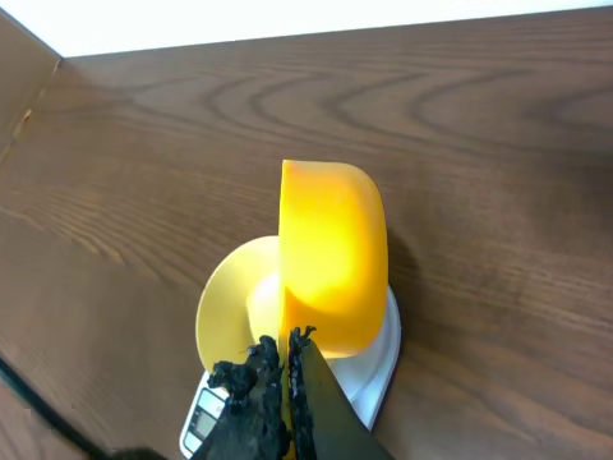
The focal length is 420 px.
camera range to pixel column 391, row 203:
15 inches
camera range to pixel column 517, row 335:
12 inches
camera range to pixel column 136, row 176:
22 inches
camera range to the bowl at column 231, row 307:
14 inches
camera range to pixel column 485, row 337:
12 inches
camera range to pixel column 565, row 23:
15 inches
